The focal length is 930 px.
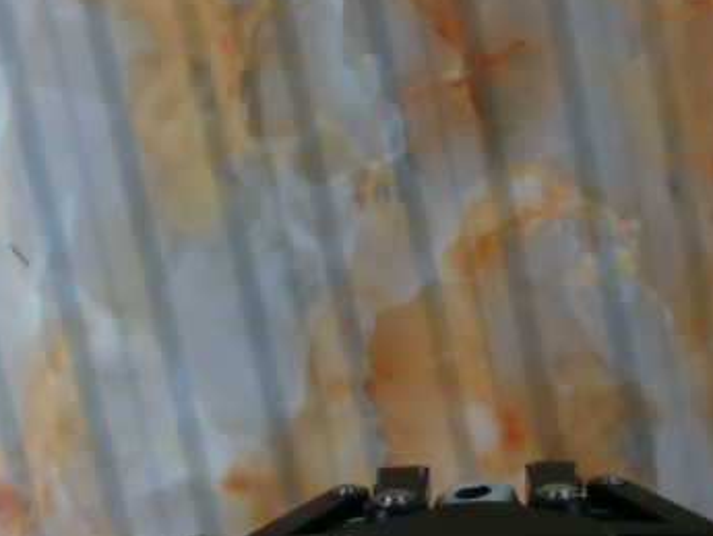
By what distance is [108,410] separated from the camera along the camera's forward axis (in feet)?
1.465

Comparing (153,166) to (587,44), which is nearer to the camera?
(587,44)

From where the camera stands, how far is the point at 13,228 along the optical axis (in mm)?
444

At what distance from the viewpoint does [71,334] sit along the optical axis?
44.5 cm

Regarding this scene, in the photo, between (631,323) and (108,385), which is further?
(108,385)

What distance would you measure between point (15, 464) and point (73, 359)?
0.056 m

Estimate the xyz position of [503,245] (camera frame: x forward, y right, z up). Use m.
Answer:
(0.415, 0.066, 0.010)

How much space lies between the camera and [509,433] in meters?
0.423

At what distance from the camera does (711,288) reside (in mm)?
404

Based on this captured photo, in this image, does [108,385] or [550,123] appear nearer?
[550,123]

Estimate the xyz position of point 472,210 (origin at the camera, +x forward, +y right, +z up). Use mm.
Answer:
(415, 52, 26)

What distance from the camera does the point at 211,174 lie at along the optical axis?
1.408 feet

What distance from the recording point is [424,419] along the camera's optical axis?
0.428 m

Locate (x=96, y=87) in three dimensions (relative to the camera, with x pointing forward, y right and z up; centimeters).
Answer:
(43.2, -11.4, 8.0)

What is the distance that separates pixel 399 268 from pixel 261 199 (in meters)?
0.069

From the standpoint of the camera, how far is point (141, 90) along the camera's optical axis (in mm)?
429

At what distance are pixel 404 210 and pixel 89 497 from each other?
0.640ft

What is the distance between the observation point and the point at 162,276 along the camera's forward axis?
0.437 m

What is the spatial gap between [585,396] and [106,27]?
26.9 centimetres

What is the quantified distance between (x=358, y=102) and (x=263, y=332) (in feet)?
0.368

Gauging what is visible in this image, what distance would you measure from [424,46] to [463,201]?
0.071 m
